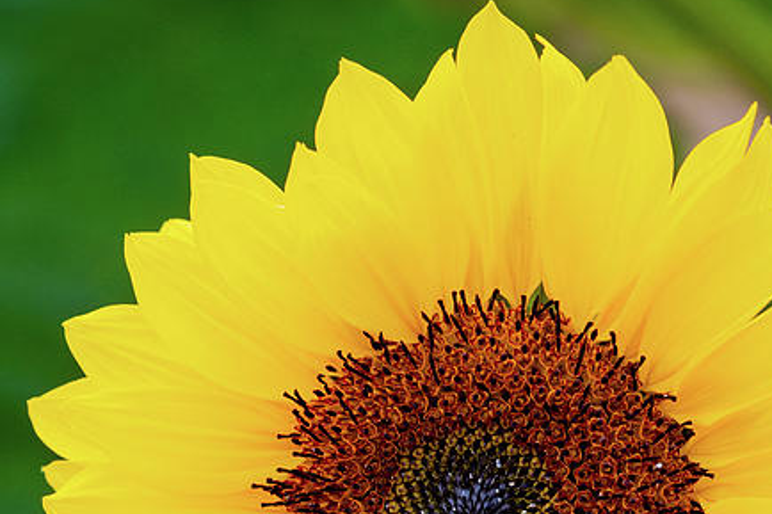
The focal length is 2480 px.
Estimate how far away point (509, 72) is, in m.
0.368
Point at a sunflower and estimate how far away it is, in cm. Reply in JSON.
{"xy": [486, 495], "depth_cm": 39.2}
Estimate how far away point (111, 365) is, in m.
0.375
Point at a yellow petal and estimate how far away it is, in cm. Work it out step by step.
Position in the image: (502, 144)
Edges: (491, 2), (513, 294)
Size in the image = √((513 − 491)² + (294 − 2)²) = 293 px
Physical size ≈ 4.4 cm
Distance = focal length × physical size ÷ size in the image = 2480 × 4.4 ÷ 293 = 37.2 cm
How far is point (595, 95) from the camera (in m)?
0.361
